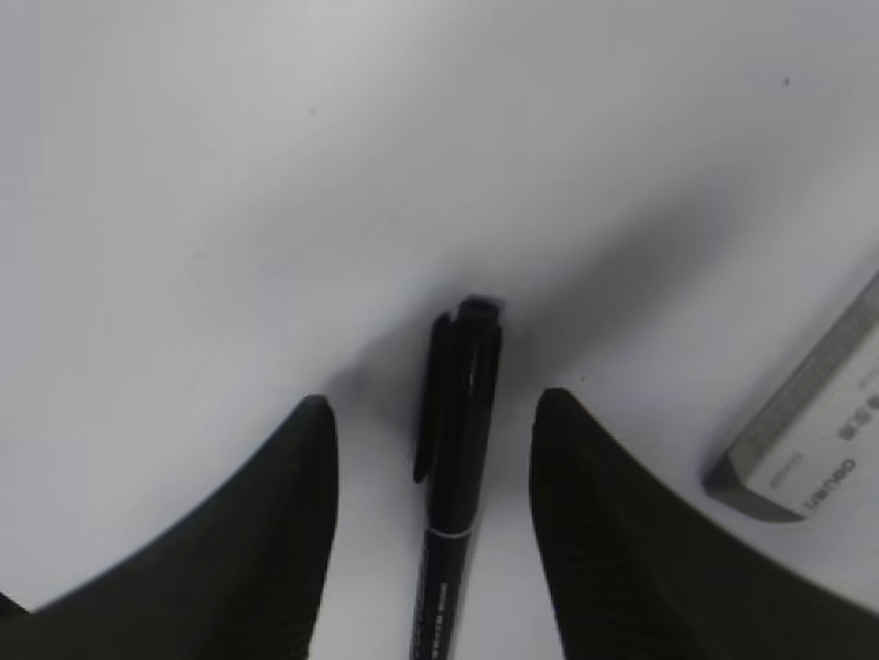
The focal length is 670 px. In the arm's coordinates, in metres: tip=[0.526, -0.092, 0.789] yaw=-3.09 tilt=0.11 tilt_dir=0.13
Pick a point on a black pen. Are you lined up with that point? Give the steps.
Black pen: pixel (459, 454)
Spot straight below the gripper: (438, 426)
Gap right in the picture ≈ 0.004 m
Gap up in the picture ≈ -0.006 m
Picture right, in the arm's axes = (cos(yaw), sin(yaw)) = (cos(-3.09), sin(-3.09)) = (-0.999, -0.052)
Picture up, in the arm's axes = (-sin(yaw), cos(yaw)) = (0.052, -0.999)
Move = gap right · picture right + gap up · picture up = 0.004 · (-0.999, -0.052) + (-0.006) · (0.052, -0.999) = (-0.004, 0.006) m
Goal = tip + move = (0.526, -0.092) + (-0.004, 0.006) = (0.522, -0.086) m
Length of the move = √((-0.004)² + 0.006²) = 0.007 m
Lined up (within 0.02 m)? 0.007 < 0.02, so yes
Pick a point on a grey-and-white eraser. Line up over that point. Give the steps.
Grey-and-white eraser: pixel (812, 428)
Spot straight below the gripper: (438, 426)
Gap right in the picture ≈ 0.064 m
Gap up in the picture ≈ 0.007 m
Picture right, in the arm's axes = (cos(yaw), sin(yaw)) = (cos(-3.09), sin(-3.09)) = (-0.999, -0.052)
Picture up, in the arm's axes = (-sin(yaw), cos(yaw)) = (0.052, -0.999)
Move = gap right · picture right + gap up · picture up = 0.064 · (-0.999, -0.052) + 0.007 · (0.052, -0.999) = (-0.064, -0.010) m
Goal = tip + move = (0.526, -0.092) + (-0.064, -0.010) = (0.462, -0.102) m
Length of the move = √((-0.064)² + (-0.010)²) = 0.065 m
Already lined up (within 0.02 m)? 0.065 ≥ 0.02, so no
